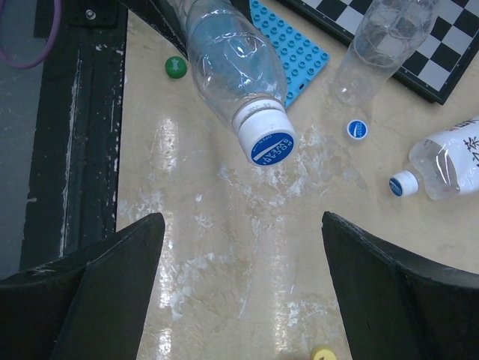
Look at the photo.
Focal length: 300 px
<question>Putting the bottle at <443, 166> and the blue baseplate in a lunchbox without changing their sideways order in the image, on which side does the bottle at <443, 166> end up: right or left?</question>
<answer>Right.</answer>
<question>With the origin at the bottle at <443, 166> and x increasing to the left in the image, is the blue baseplate's x coordinate negative or positive?</question>
<answer>Positive.</answer>
<question>Once the picture is rotated 180 degrees, which would have the larger top-origin y pixel value, the blue baseplate or the bottle at <443, 166>?</question>
<answer>The blue baseplate.</answer>
